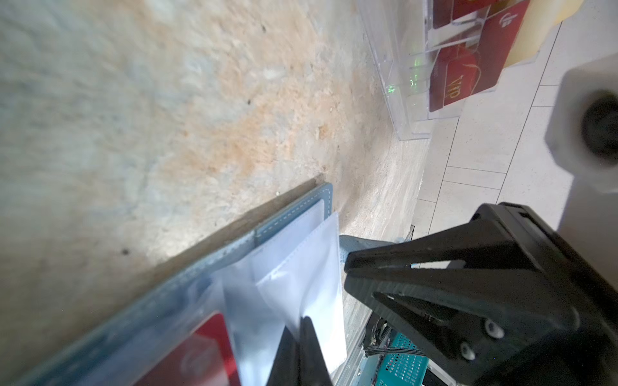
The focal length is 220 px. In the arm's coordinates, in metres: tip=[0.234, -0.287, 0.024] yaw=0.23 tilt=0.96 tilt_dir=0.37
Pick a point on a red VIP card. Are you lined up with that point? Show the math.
Red VIP card: pixel (468, 67)
Going straight down, the gripper lands at: (265, 311)
Error right in the picture: about 0.186 m
Error up in the picture: about 0.119 m
Picture right, in the arm's axes = (cos(yaw), sin(yaw)) = (cos(0.23), sin(0.23)) = (0.974, 0.228)
Picture up, in the arm's axes = (-sin(yaw), cos(yaw)) = (-0.228, 0.974)
Move = error right * picture right + error up * picture up = 0.186 * (0.974, 0.228) + 0.119 * (-0.228, 0.974) = (0.154, 0.158) m
Goal = tip + move = (0.234, -0.287) + (0.154, 0.158) = (0.388, -0.129) m
Length of the move = sqrt(0.154^2 + 0.158^2) = 0.221 m
Lined up (within 0.02 m)? 0.221 >= 0.02, so no
